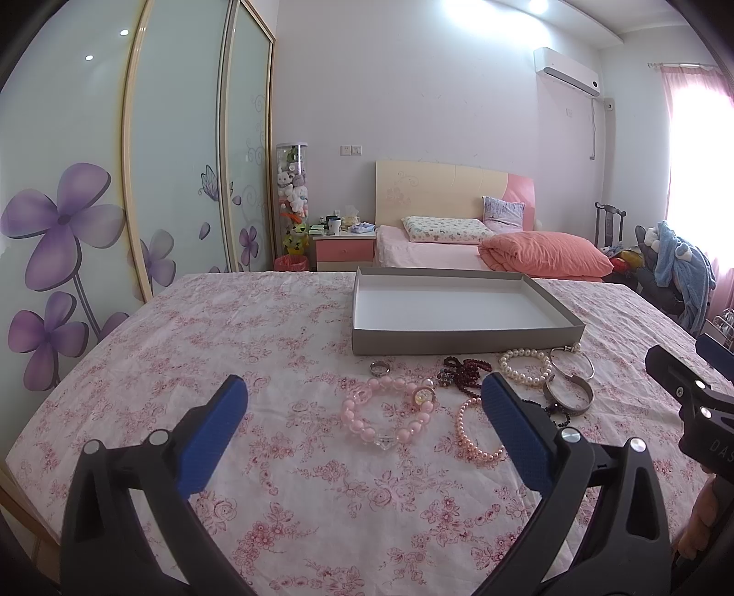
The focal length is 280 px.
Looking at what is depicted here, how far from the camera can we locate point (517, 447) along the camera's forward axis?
0.239 feet

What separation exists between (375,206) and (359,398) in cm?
212.3

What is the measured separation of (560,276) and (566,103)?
7.404ft

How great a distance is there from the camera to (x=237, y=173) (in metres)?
1.515

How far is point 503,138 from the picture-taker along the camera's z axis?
2010 millimetres

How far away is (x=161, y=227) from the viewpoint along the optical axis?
34.51 inches

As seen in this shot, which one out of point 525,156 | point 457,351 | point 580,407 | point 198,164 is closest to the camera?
point 580,407

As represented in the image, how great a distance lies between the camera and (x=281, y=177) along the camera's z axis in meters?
1.954

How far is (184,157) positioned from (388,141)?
1.619 m

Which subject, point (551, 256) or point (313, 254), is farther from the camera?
point (313, 254)

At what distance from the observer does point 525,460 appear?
6.6 centimetres

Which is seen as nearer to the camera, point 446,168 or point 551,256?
point 551,256

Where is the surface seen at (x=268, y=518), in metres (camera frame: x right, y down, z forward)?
(-0.067, 0.150, 0.140)

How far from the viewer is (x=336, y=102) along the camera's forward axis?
74.35 inches

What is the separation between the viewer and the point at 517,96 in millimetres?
1814

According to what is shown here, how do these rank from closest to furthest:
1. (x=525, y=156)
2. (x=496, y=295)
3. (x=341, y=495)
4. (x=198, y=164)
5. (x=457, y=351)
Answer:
(x=341, y=495) → (x=457, y=351) → (x=496, y=295) → (x=198, y=164) → (x=525, y=156)

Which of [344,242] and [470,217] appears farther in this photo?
[470,217]

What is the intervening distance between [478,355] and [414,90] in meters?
2.384

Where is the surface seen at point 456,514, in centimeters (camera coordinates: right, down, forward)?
(6.3, 15.0, 14.6)

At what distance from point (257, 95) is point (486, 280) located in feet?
6.930

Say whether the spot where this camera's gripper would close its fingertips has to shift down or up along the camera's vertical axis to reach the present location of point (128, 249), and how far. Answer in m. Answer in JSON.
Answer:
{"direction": "up", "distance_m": 0.194}

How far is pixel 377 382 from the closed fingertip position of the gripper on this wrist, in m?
0.144

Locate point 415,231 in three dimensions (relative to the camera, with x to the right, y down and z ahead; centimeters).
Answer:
(34.2, -47.0, 189.3)

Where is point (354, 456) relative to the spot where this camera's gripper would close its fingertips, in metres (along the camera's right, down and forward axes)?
(-0.009, 0.089, 0.067)

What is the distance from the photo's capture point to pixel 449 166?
82.19 inches

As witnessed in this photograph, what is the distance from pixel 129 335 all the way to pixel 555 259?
5.146 feet

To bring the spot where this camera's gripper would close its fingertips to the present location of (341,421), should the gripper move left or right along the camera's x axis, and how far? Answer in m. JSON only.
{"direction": "left", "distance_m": 0.022}
